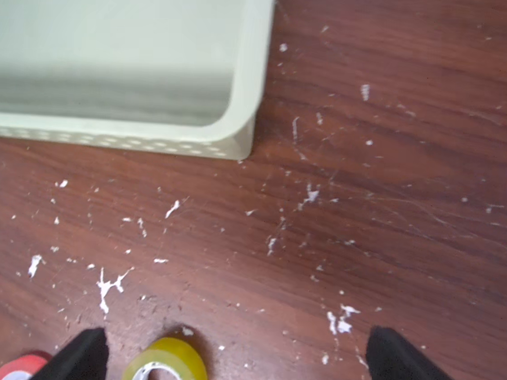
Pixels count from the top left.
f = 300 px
In the left-right direction, how far is the pale green storage box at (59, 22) from the fingers?
1. 138 mm to the left
2. 138 mm to the right
=> 1. 138 mm to the left
What distance separates the pale green storage box from the camera?
1. 239 mm
2. 153 mm
=> 1. 239 mm
Homework: in the wrist camera image, how far above or below the gripper axis is the pale green storage box?
1. 83 mm down
2. 83 mm up
=> 2. 83 mm up
